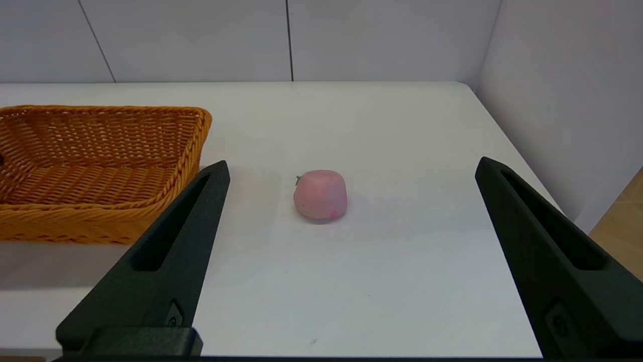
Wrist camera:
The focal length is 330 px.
Between the peach at (x=319, y=194) and the spot at (x=60, y=123), which is further from where the shot was taken?
[A] the peach at (x=319, y=194)
[B] the spot at (x=60, y=123)
B
Give me the range from the camera to the spot at (x=514, y=86).
[A] 28.1 centimetres
[B] 54.1 centimetres
[C] 104.1 centimetres
B
What's the camera depth reading for the spot at (x=263, y=315)?
[A] 20.6 centimetres
[B] 68.6 centimetres
[C] 45.9 centimetres
[D] 30.7 centimetres
D
Estimate the camera's range to the spot at (x=424, y=198).
[A] 42.1 centimetres
[B] 27.0 centimetres
A
The peach at (x=319, y=194) from the spot at (x=514, y=86), distance?
[A] 77.6 centimetres
[B] 43.3 centimetres
B
What's the length of the vector from the spot at (x=168, y=20) to the spot at (x=60, y=123)?
[A] 30.0 centimetres
[B] 6.9 centimetres
[C] 14.4 centimetres
A
In this picture, how far from the camera is the spot at (x=98, y=326)?
[A] 4.4 centimetres
[B] 6.3 centimetres
[C] 3.0 centimetres
[D] 2.1 centimetres
B
